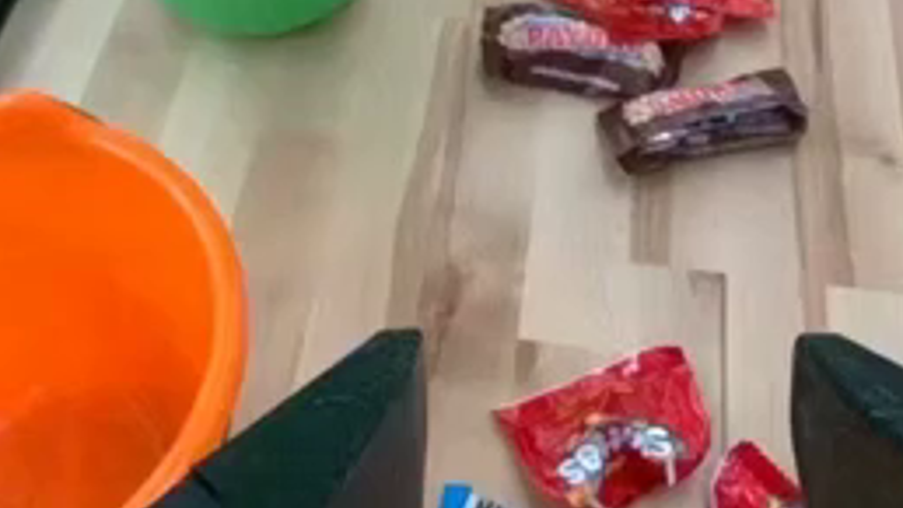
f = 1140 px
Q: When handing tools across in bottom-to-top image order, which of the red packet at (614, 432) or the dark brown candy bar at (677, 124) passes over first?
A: The red packet.
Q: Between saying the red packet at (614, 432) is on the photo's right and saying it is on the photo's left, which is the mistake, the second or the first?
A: The second.
